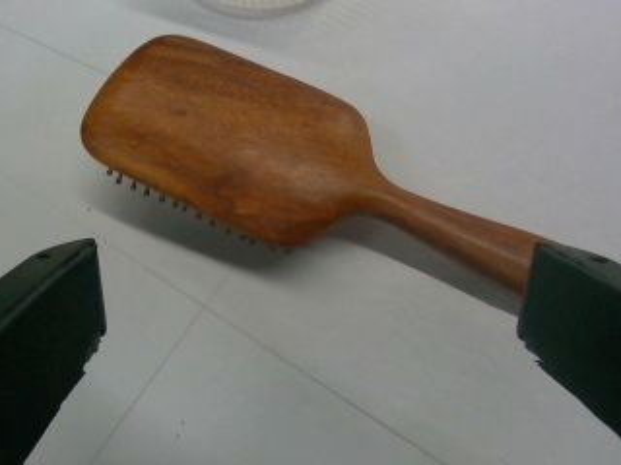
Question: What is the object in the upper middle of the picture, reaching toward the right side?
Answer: It is a wooden paddle hairbrush lying with its bristles facing down.

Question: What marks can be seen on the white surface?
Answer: Thin, straight lines run across the white surface.

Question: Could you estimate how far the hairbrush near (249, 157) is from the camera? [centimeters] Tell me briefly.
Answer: 18.1 cm or so.

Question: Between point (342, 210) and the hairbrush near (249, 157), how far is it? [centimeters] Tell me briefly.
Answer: Around 4.6 cm, point to point.

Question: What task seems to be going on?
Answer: Reaching to pick up a hairbrush

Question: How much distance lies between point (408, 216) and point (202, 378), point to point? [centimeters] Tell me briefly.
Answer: ~11.6 cm

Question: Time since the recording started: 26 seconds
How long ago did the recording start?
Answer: The recording started 26 seconds ago.

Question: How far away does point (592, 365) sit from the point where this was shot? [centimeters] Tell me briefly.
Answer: I'd estimate 8.1 cm.

